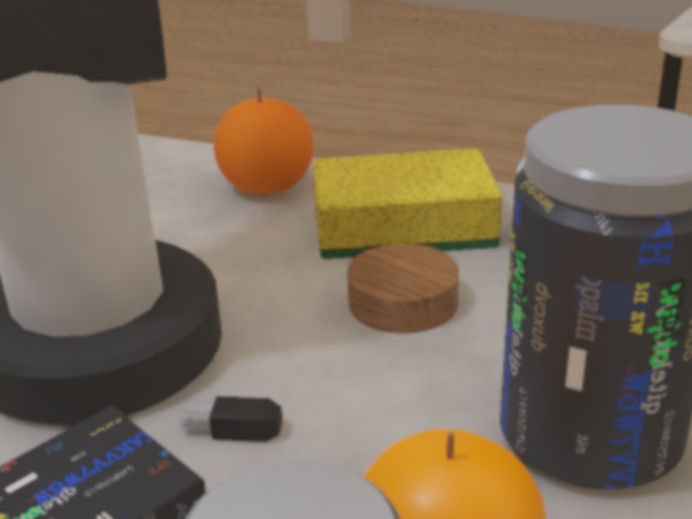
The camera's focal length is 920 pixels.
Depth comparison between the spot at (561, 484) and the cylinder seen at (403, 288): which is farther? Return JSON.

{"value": "cylinder seen at (403, 288)"}

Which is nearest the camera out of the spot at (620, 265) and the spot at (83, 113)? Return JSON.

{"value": "spot at (620, 265)"}

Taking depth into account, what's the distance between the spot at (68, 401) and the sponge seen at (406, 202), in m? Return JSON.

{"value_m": 0.228}

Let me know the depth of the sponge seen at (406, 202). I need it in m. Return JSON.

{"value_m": 0.544}

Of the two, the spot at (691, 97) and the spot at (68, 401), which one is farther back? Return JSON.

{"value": "spot at (691, 97)"}

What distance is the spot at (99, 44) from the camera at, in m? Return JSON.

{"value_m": 0.364}

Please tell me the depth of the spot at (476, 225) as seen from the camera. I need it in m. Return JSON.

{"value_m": 0.554}

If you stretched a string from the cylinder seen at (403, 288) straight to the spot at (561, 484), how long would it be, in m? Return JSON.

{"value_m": 0.141}

